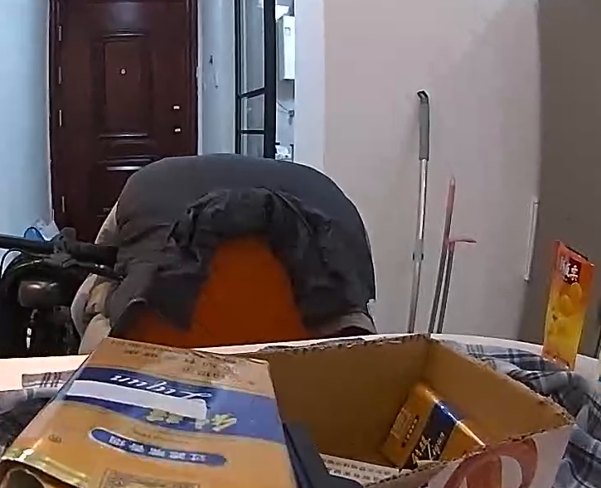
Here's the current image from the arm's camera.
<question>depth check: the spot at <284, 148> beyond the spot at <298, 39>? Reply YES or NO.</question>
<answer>YES</answer>
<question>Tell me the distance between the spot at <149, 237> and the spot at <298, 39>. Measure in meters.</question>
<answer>1.27 m</answer>
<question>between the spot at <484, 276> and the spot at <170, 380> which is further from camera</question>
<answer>the spot at <484, 276></answer>
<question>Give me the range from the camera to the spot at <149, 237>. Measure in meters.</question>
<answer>0.74 m</answer>
